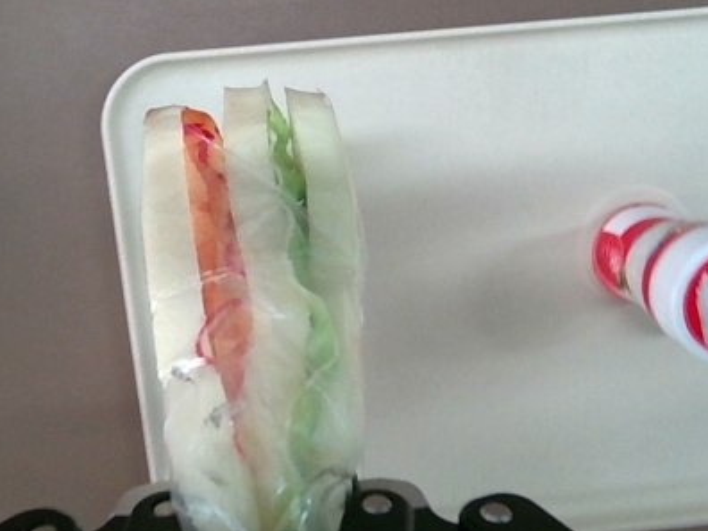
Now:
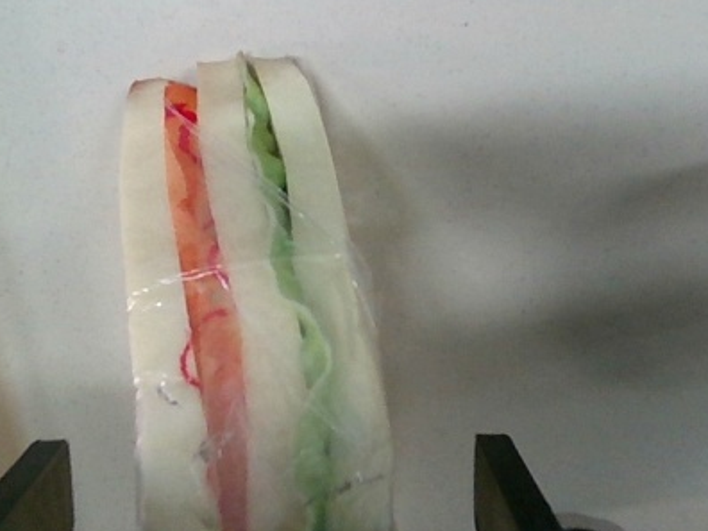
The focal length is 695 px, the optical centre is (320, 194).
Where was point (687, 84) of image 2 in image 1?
[545, 194]
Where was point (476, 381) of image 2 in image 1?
[432, 349]
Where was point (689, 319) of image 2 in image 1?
[543, 315]
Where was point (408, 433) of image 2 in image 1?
[392, 379]
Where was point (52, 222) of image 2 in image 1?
hidden
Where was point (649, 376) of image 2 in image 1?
[523, 346]
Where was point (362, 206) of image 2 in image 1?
[376, 249]
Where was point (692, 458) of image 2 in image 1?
[543, 392]
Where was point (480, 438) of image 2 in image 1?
on the gripper
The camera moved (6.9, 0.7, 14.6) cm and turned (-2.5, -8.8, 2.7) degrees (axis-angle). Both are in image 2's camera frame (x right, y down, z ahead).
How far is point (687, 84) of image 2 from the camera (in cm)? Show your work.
Match in image 1: (545, 194)
Lens distortion: small
With the camera's turn undone = (545, 194) rotated by (2.5, 8.8, -2.7) degrees = (670, 149)
Disparity in y = 149 − 84 = 65 px
Pixels from centre = 149 − 194 = -45 px
Depth = (focal length × move down − pixels from centre × move ahead) ÷ disparity = (695 × 0.7 − (-45) × 14.6) ÷ 65 = (486.5 − (-657)) ÷ 65 = 1143.5 ÷ 65 = 17.6 cm
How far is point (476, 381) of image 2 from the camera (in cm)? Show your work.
Match in image 1: (432, 349)
Lens distortion: small
With the camera's turn undone = (432, 349) rotated by (2.5, 8.8, -2.7) degrees = (550, 315)
Disparity in x = 550 − 476 = 74 px
Pixels from centre = 550 − 320 = 230 px
Depth = (focal length × move right − pixels from centre × move ahead) ÷ disparity = (695 × 6.9 − 230 × 14.6) ÷ 74 = (4795.5 − 3358) ÷ 74 = 1437.5 ÷ 74 = 19.4 cm
